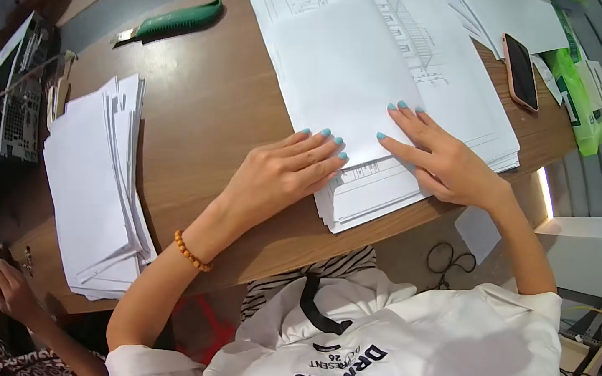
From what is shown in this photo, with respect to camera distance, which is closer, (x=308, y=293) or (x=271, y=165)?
(x=271, y=165)

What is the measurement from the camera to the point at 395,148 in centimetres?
27.2

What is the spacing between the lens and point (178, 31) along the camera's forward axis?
0.29 meters

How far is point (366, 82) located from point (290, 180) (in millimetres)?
156

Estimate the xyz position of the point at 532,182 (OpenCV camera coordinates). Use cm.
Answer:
(138.7, -4.0, 108.7)

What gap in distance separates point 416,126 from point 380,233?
0.431 ft

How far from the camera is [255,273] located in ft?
0.90

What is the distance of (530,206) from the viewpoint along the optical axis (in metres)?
1.11

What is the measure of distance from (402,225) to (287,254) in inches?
5.37

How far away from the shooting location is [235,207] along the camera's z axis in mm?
236

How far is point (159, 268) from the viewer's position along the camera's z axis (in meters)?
0.22

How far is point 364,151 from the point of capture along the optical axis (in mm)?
278

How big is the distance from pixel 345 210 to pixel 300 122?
0.361ft

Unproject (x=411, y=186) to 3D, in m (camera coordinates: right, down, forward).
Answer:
(0.128, -0.001, 0.282)

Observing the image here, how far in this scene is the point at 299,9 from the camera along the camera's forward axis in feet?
0.95

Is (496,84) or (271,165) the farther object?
(496,84)

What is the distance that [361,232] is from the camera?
27.9 centimetres

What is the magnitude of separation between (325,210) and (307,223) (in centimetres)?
2.4

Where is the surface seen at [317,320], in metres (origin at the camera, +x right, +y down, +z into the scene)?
(0.023, 0.204, 0.360)

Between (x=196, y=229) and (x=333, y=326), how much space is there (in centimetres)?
25.4
